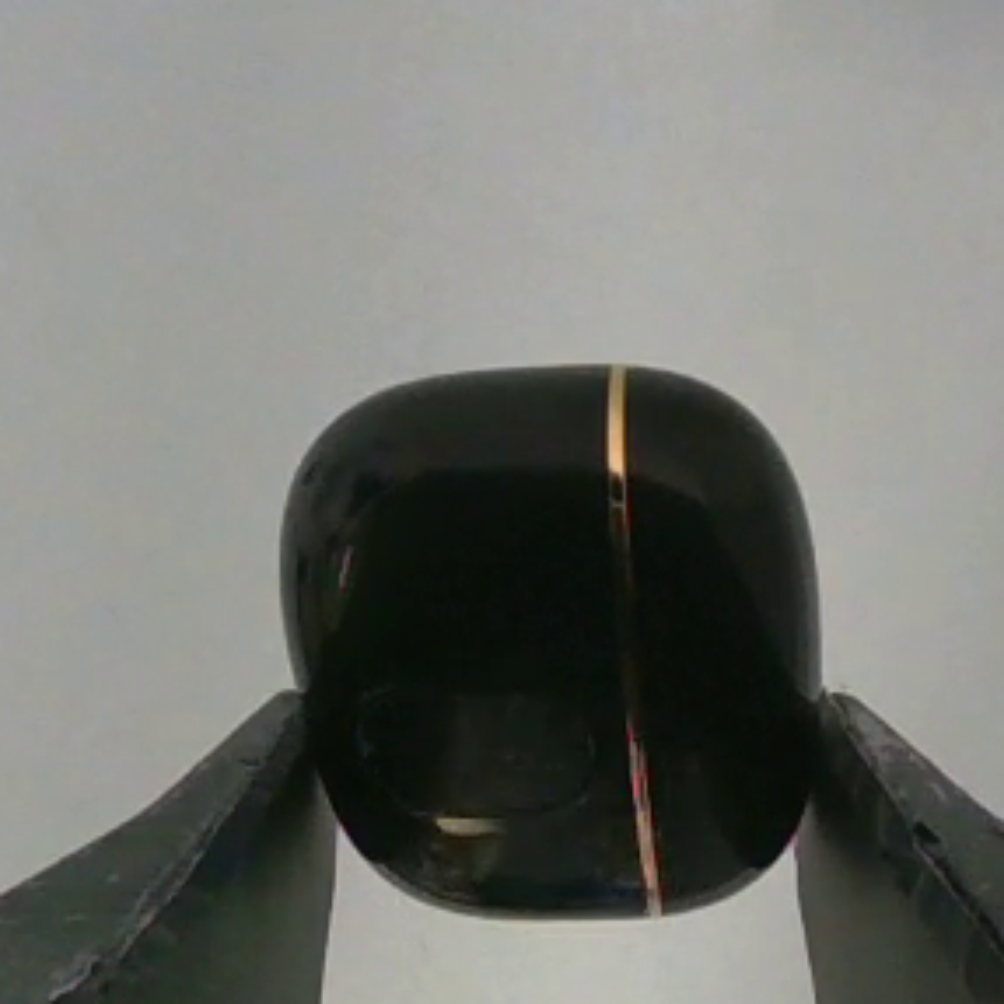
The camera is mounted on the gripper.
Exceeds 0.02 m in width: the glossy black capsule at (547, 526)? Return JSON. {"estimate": true}
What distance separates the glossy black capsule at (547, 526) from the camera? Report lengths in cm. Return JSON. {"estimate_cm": 11.9}
